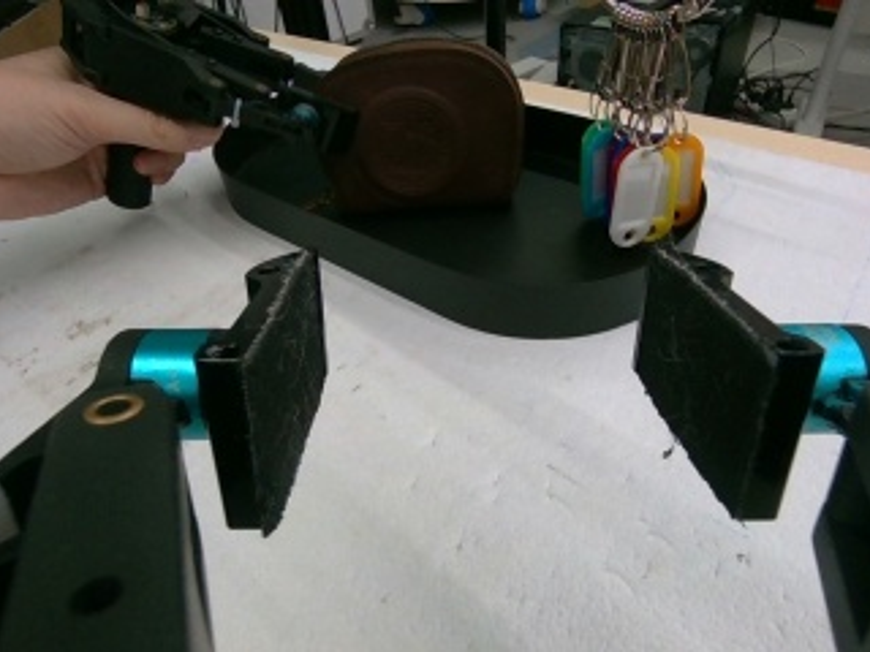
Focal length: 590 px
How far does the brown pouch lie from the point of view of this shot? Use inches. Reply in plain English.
Relative to the camera, the brown pouch sits at a depth of 12.0 inches.
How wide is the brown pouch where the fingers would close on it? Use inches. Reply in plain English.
The brown pouch is roughly 3.2 inches across.
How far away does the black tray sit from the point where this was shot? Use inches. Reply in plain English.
The distance between the camera and the black tray comes out to 9.1 inches.
